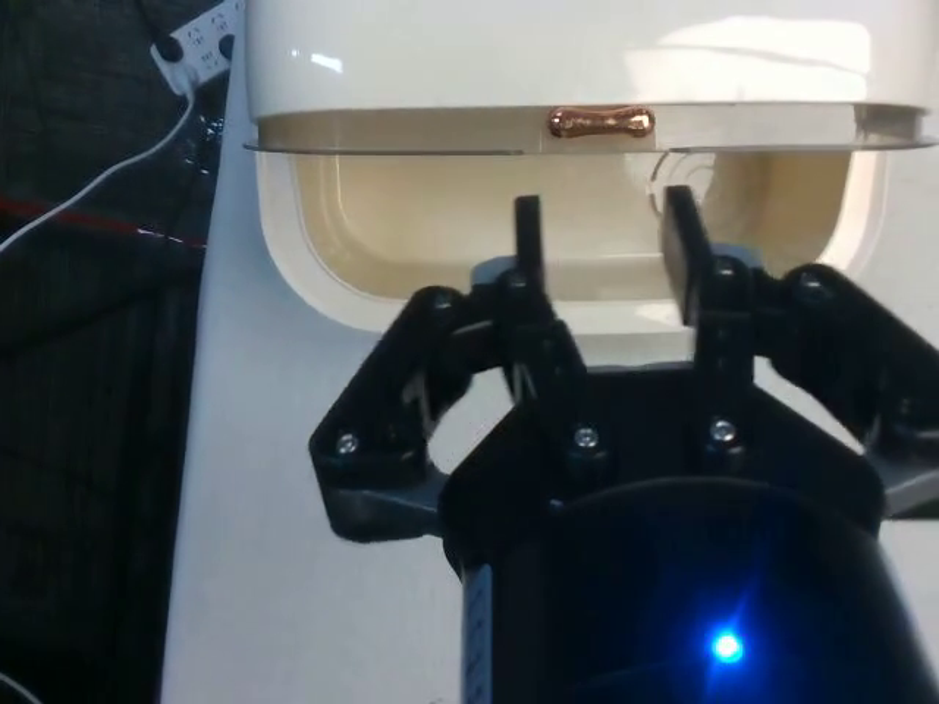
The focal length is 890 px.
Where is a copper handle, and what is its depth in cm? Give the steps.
Location: (602, 121)
Edges: (547, 121), (653, 121)
Apparent size = 653 − 547 = 106 px
Actual size ≈ 4.3 cm
Distance from the camera = focal length × actual size / apparent size = 890 × 4.3 / 106 = 36.1 cm
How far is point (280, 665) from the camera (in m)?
0.739
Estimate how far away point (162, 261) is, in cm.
147.7
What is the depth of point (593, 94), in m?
0.359
